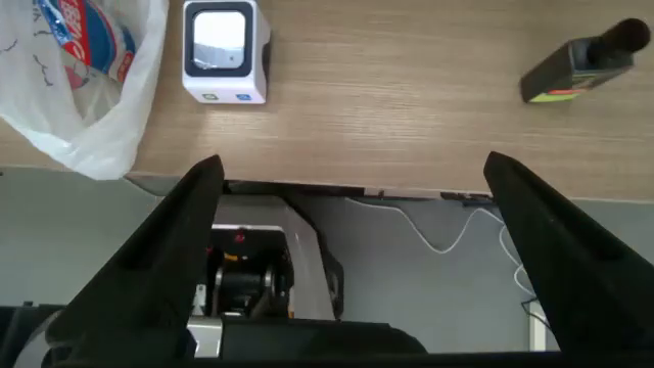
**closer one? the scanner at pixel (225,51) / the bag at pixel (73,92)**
The scanner

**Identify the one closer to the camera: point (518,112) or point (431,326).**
Point (518,112)

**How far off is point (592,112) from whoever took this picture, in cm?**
~44.1 centimeters

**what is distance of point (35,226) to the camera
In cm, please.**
~124.1 centimeters

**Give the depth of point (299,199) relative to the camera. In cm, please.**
~121.4 centimeters

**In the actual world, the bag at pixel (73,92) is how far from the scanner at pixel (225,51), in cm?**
~24.4 centimeters

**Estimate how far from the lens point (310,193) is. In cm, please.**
~119.6 centimeters

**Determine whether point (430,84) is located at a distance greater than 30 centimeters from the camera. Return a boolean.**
True

